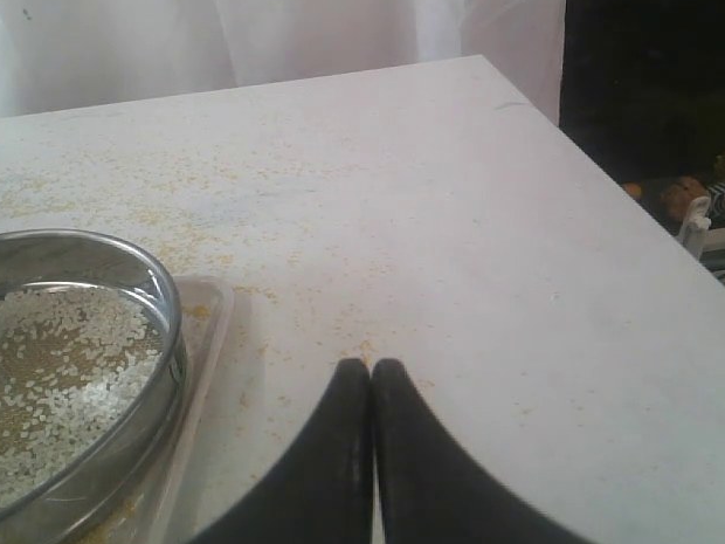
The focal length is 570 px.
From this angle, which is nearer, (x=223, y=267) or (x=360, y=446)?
(x=360, y=446)

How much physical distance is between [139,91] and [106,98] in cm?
4.1

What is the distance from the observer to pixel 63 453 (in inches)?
11.13

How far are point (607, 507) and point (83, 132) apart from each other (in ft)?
1.956

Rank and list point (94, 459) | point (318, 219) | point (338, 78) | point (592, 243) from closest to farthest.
point (94, 459) → point (592, 243) → point (318, 219) → point (338, 78)

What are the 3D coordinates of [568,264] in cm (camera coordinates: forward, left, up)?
(38.2, -13.6, 0.5)

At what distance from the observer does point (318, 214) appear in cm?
45.4

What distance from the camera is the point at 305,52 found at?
2.385 feet

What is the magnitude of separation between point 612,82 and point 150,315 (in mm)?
1850

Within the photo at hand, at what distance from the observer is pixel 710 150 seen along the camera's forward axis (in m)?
1.729

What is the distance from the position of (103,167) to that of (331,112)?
23.2 cm

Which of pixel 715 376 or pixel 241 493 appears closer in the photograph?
pixel 241 493

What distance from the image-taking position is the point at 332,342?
0.345 metres

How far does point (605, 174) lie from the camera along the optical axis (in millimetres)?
463

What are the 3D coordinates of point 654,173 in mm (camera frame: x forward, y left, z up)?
(1814, -912, 308)

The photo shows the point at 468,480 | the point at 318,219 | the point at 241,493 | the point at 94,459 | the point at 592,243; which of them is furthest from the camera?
the point at 318,219

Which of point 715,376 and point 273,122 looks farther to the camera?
point 273,122

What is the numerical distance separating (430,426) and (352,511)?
24 mm

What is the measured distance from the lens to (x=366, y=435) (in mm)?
93

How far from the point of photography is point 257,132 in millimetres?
581

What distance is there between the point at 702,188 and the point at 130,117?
164.6 centimetres

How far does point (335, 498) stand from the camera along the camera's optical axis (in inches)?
2.79

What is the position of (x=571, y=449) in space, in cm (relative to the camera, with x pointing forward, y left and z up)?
(27.9, -9.9, -8.4)
